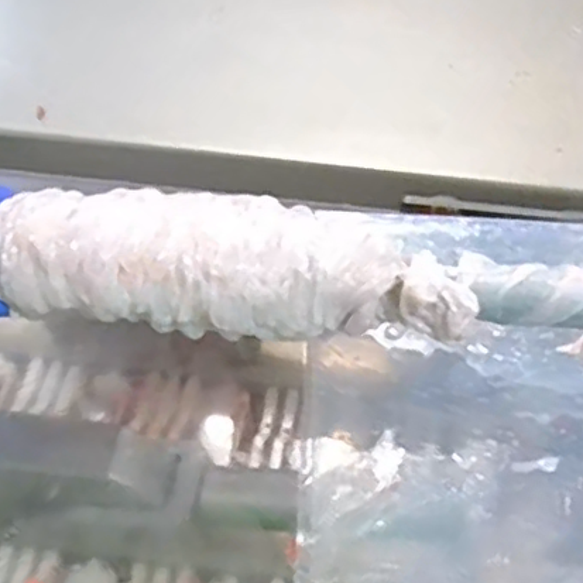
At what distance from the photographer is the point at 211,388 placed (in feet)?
1.358

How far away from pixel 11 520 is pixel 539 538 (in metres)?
0.216

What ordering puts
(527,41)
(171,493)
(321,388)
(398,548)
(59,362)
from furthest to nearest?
(527,41)
(59,362)
(171,493)
(321,388)
(398,548)

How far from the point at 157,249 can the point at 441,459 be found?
12.1 cm

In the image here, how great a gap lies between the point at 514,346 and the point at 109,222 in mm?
157

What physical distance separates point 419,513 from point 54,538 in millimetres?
167

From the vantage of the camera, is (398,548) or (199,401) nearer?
(398,548)

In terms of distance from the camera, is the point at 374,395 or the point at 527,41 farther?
the point at 527,41

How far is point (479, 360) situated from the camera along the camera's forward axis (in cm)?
30.2

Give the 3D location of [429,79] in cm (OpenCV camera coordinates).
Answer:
(8.4, -12.8, 49.1)

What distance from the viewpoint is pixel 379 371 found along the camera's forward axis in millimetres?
298

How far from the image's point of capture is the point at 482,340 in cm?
30.7

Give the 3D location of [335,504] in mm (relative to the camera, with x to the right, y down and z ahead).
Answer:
(15, 72, 267)

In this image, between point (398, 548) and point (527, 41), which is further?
point (527, 41)

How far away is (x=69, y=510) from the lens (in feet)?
1.077

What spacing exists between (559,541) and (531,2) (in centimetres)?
38.1

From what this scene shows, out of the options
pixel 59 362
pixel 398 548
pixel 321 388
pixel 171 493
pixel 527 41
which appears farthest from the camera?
pixel 527 41

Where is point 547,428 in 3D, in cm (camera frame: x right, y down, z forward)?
(9.2, 4.9, 28.3)

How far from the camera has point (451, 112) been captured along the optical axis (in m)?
0.475

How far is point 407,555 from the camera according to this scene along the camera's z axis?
0.847 feet

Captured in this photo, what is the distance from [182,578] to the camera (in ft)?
1.127

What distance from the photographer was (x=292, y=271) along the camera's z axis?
0.257 meters

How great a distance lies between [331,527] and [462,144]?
26.8 centimetres
